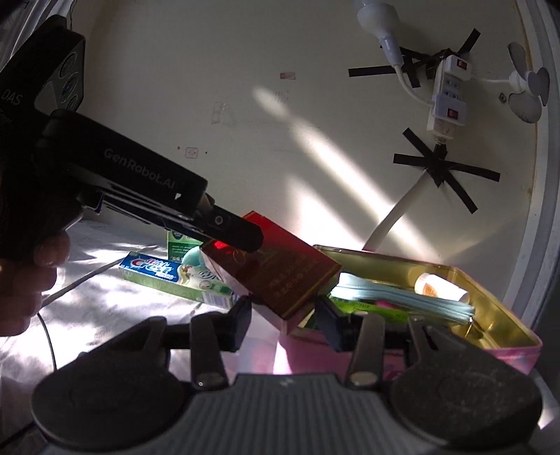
The spot at (478, 334) appears at a camera distance of 30.4cm.
The range from the camera to the spot at (382, 174) is 44.0cm.
The distance from the camera to the spot at (343, 147) comes out to 44.5cm.
In the comparison between the spot at (291, 350) and the spot at (357, 197), the closer to the camera is the spot at (291, 350).
In the real scene, the spot at (357, 197) and the spot at (478, 334) are separated by 32.0cm, point to point.
